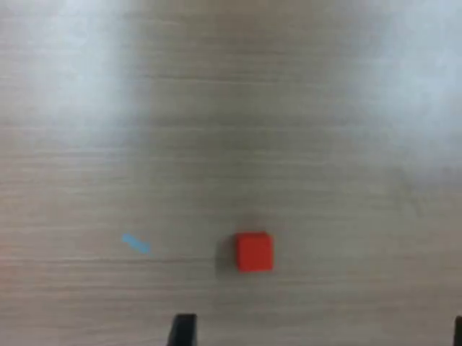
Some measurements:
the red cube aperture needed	0.03m.
